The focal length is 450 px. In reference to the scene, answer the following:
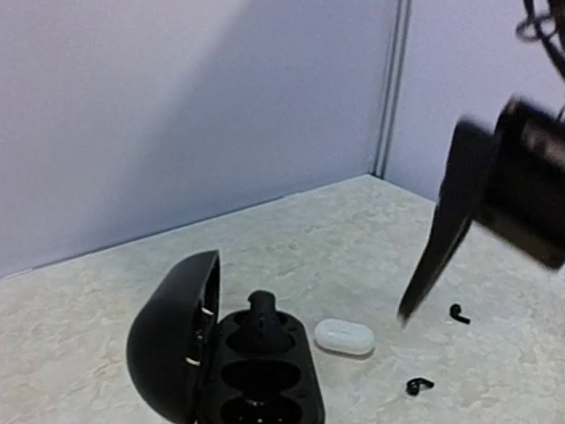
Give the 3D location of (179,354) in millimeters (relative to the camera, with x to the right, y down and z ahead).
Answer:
(-18, 25, 74)

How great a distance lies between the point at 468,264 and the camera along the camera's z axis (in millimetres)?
685

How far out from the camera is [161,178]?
2.173 feet

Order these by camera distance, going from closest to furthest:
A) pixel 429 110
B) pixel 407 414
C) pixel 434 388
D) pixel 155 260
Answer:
pixel 407 414 → pixel 434 388 → pixel 155 260 → pixel 429 110

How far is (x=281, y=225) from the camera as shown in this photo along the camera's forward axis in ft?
2.43

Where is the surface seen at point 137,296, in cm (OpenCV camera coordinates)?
(-17.8, 10.3, 52.6)

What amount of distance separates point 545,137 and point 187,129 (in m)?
0.57

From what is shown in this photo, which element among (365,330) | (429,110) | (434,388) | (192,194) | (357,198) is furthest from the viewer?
(429,110)

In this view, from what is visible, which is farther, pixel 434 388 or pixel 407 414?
pixel 434 388

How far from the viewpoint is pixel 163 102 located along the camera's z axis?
2.029ft

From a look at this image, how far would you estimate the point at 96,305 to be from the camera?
0.50 metres

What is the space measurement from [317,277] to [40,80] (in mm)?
445

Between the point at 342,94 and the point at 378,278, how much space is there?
1.401 feet

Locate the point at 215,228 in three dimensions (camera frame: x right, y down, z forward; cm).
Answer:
(-10.6, 2.6, 71.1)

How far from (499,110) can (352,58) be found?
1.039 feet

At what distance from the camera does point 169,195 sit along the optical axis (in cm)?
68.5

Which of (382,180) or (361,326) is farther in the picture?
(382,180)

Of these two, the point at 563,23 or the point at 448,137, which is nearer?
the point at 563,23

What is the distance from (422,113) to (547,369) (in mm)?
643

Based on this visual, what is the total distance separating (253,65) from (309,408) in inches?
27.12

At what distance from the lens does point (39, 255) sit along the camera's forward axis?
1.839 ft

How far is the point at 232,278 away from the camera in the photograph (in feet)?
1.92

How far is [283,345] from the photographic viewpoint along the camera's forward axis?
0.335 feet
